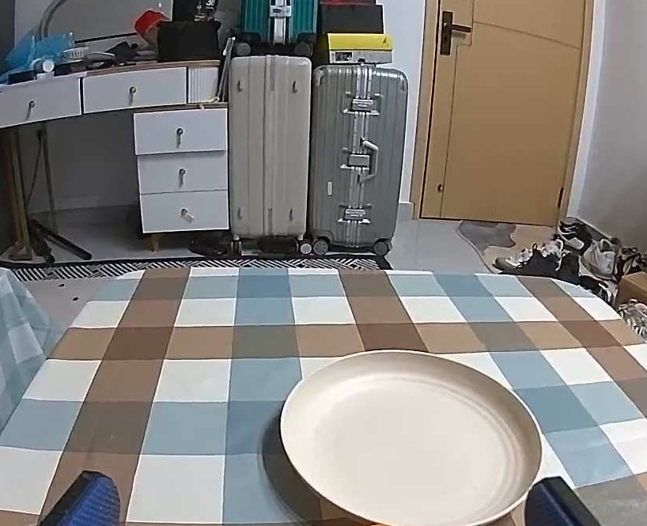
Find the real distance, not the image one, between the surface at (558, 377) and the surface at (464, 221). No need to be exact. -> approx 2133 millimeters
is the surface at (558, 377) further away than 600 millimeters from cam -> Nope.
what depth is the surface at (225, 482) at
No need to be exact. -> It's about 308 millimeters away.
